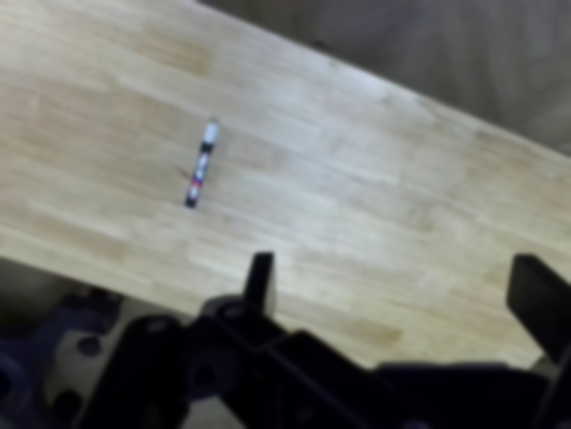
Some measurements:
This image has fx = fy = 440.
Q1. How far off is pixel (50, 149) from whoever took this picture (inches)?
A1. Approx. 26.2 inches

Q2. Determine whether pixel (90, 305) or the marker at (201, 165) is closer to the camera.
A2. The marker at (201, 165)

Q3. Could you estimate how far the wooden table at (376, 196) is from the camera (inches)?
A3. Approx. 25.6 inches

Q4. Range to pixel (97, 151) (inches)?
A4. Approx. 26.0 inches

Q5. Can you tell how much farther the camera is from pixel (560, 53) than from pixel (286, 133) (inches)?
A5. Approx. 20.5 inches

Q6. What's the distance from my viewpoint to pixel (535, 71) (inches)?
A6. Approx. 45.8 inches

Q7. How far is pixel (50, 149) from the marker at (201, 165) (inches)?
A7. Approx. 8.9 inches

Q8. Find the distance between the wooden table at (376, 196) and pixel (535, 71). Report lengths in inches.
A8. Approx. 33.0 inches

